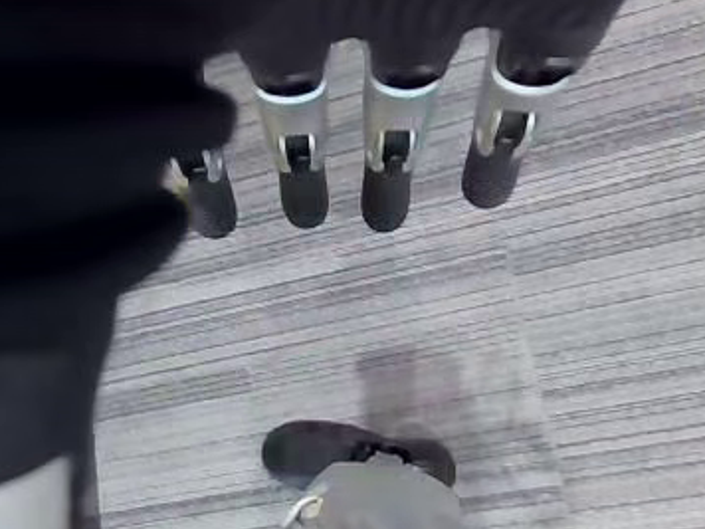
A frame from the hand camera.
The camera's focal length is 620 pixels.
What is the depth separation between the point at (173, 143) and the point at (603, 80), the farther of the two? 56.1 centimetres.
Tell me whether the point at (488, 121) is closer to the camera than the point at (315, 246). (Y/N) Y.
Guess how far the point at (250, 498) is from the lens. 60.6 centimetres.
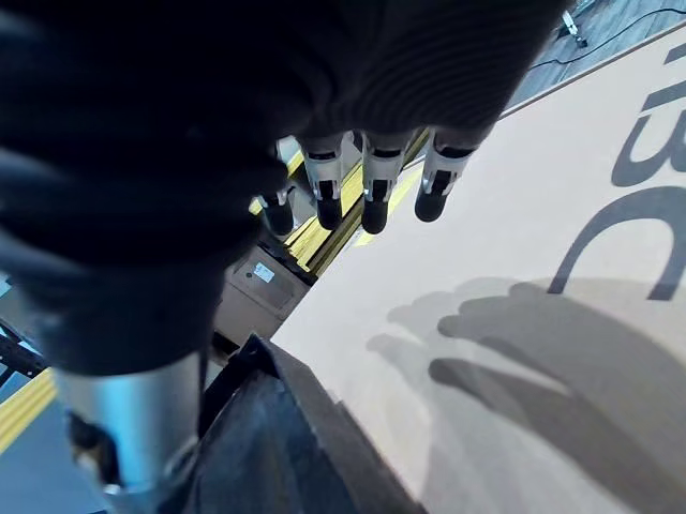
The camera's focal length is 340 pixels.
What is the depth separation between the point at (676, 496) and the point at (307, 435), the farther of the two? 4.4 centimetres.
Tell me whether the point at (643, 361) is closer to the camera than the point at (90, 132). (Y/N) N.
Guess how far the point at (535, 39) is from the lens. 6.6 centimetres.
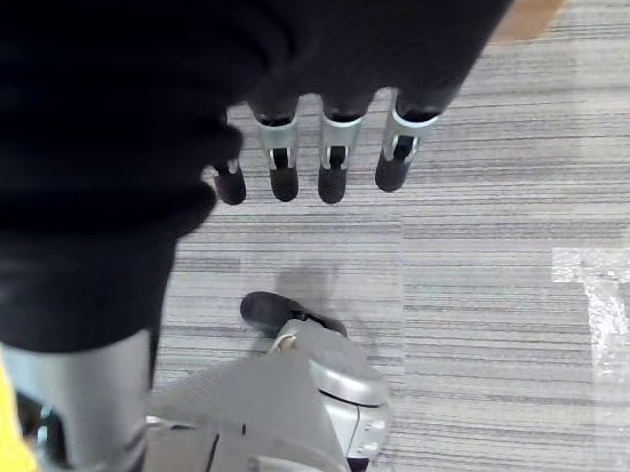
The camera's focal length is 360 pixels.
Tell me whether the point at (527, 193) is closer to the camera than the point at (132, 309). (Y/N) N.
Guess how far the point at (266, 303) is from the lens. 57.3 centimetres.
